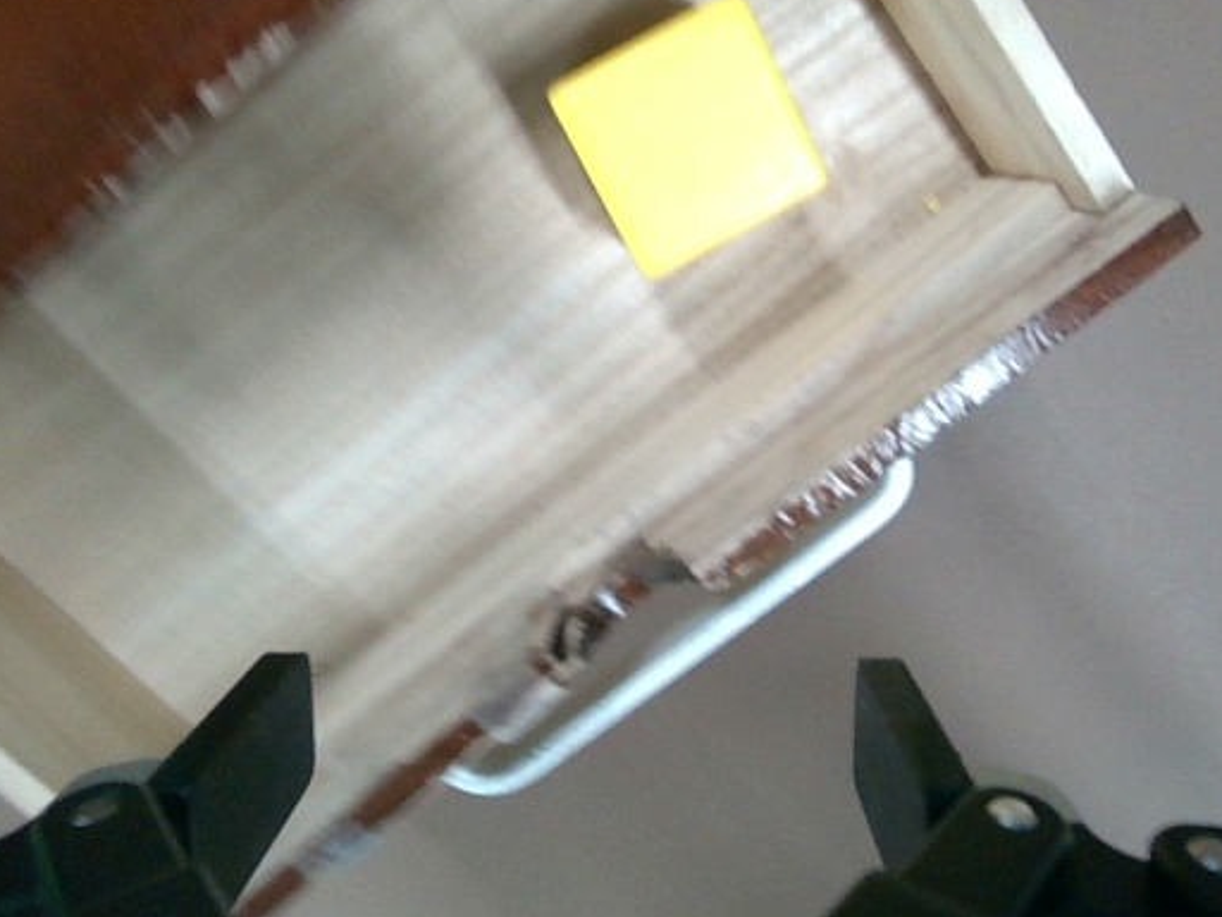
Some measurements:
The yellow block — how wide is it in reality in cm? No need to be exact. 5cm
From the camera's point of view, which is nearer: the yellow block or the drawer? the yellow block
